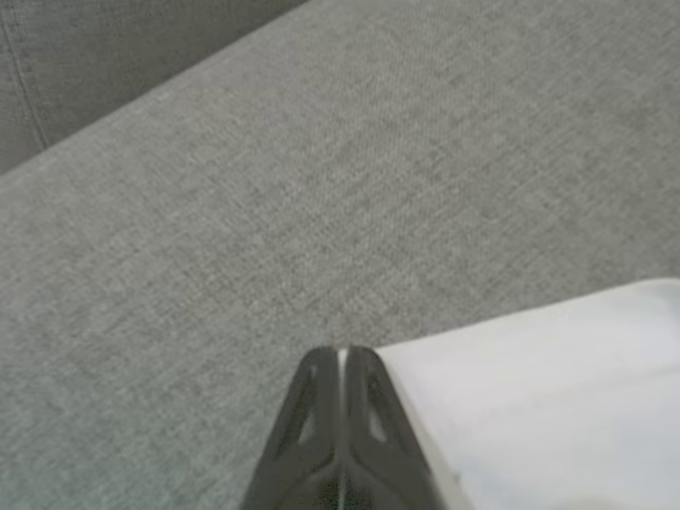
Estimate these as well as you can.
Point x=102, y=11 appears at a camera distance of twenty-two centimetres.
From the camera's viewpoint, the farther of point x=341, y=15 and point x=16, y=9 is point x=16, y=9.
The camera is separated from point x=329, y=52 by fourteen centimetres.
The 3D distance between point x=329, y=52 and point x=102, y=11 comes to twelve centimetres.
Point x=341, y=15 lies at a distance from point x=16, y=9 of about thirteen centimetres.
